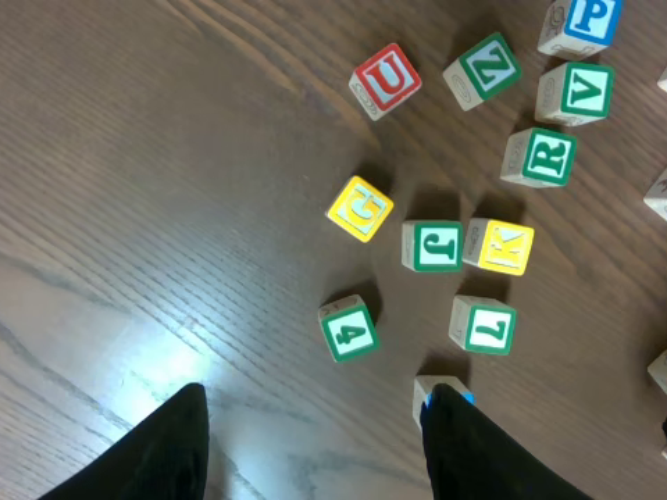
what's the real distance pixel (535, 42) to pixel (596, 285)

Roughly 16.8 cm.

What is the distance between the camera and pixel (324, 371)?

Roughly 30.8 cm.

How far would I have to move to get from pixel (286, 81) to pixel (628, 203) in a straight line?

Roughly 24.4 cm.

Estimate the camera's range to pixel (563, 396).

Roughly 32.4 cm.

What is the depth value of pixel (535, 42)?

Roughly 29.8 cm.

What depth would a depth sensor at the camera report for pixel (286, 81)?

Roughly 28.7 cm.

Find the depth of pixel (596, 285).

Roughly 31.8 cm.

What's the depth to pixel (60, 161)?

Roughly 28.1 cm.

